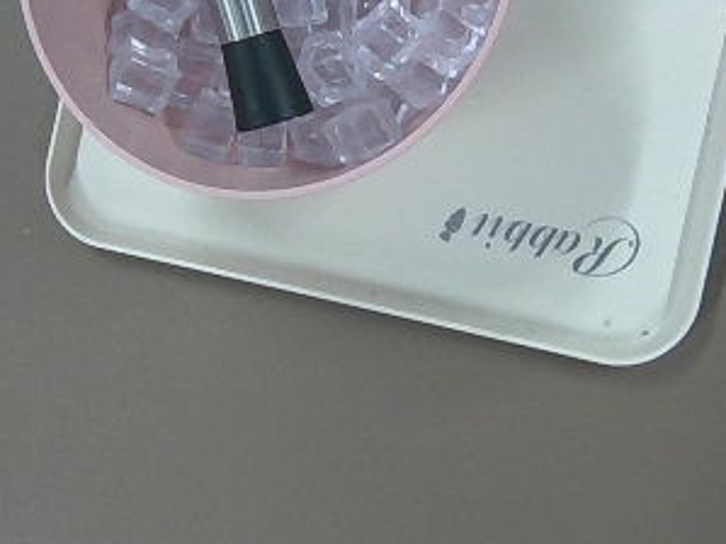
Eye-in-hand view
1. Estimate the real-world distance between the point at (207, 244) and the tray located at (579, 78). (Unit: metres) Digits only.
0.189
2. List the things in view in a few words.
Pink bowl, clear cubes, black-tipped metal tool, white tray, grey-brown surface
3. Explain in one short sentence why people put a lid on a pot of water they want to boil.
A lid traps heat so the water boils faster.
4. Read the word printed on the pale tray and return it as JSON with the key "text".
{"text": "Rabbit"}
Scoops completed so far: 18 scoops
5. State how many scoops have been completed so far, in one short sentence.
18 scoops have been completed so far.
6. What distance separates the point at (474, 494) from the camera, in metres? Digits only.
0.522
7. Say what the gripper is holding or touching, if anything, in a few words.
Nothing; no gripper is visible
